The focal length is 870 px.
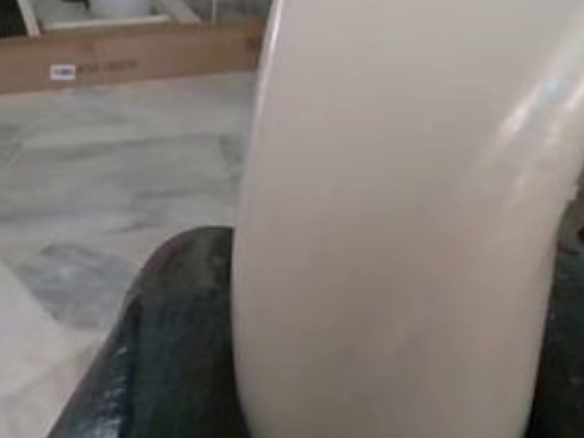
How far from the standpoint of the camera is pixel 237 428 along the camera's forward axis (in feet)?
0.20

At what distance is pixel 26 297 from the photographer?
46.31 inches

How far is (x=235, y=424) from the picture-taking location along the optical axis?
60mm

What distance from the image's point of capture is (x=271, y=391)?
0.199ft
